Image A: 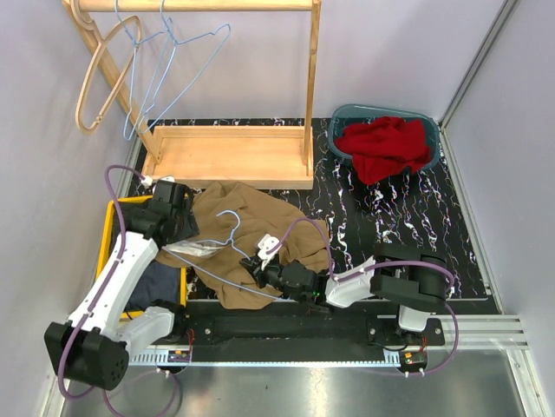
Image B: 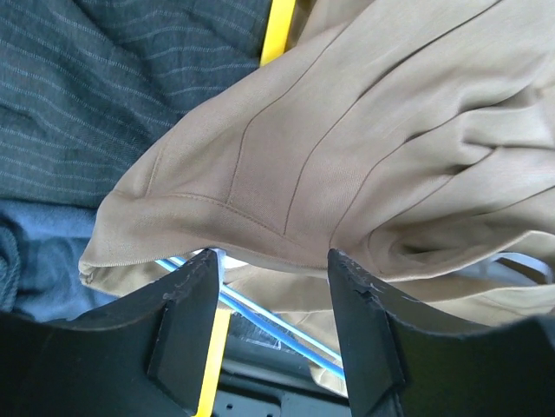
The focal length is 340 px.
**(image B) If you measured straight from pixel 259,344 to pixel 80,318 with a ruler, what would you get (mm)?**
About 267 mm.

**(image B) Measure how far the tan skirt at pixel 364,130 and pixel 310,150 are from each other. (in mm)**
About 36 mm.

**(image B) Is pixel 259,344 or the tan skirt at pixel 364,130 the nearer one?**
The tan skirt at pixel 364,130.

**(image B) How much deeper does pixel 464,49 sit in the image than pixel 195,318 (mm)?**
About 93 mm.

